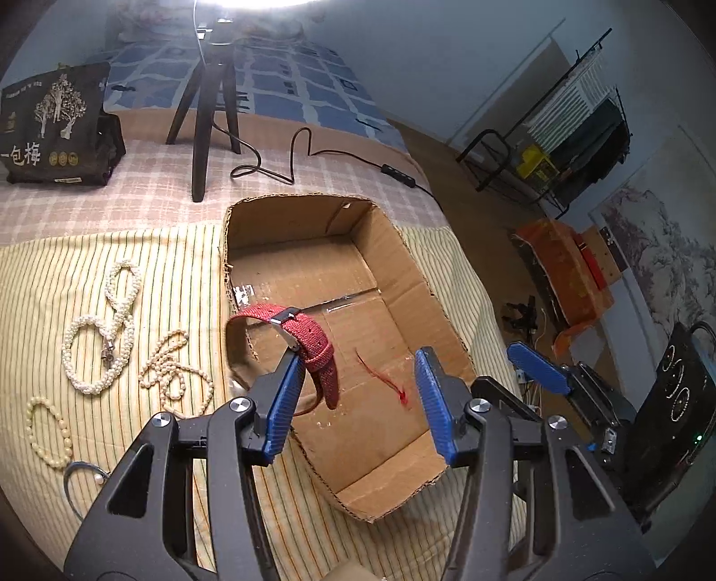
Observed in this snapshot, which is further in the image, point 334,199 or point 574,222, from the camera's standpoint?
point 574,222

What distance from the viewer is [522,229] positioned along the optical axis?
1.45m

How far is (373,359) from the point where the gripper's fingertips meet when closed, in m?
0.14

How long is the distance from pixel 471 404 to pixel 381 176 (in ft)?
1.47

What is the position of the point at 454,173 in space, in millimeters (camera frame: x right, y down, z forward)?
(617, -705, 1610)

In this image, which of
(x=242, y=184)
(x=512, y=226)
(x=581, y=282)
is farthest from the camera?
(x=512, y=226)

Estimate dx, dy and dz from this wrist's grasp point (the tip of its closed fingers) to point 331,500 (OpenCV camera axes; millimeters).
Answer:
(-19, 115, 14)

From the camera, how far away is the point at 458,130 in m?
1.79

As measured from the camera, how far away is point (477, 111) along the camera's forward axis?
163.1cm

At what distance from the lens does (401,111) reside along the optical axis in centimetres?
159.0

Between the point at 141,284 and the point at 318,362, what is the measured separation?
7.68 inches

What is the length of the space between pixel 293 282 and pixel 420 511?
0.27 m

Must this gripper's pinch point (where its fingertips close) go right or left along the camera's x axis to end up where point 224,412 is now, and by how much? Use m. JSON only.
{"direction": "left", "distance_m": 0.040}

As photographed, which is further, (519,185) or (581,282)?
(519,185)

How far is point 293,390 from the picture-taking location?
0.308ft

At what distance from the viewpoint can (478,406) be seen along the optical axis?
0.242 feet

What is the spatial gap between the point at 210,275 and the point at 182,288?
3.0 centimetres

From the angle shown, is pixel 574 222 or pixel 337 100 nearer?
pixel 337 100

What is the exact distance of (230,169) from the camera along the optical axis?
30.9cm

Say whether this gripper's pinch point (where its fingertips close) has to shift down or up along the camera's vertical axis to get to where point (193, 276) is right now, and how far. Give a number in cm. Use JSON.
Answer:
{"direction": "up", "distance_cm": 4.0}

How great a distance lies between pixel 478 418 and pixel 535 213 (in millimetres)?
2904

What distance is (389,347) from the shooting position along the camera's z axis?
0.920ft

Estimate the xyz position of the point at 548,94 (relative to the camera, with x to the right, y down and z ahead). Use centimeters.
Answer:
(117.7, -116.7, 109.9)

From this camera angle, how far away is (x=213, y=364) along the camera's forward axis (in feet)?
0.63

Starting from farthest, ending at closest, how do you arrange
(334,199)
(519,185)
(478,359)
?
1. (519,185)
2. (478,359)
3. (334,199)

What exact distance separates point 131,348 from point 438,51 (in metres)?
1.89

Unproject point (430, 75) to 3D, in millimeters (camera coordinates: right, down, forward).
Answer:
(456, -1315, 1344)
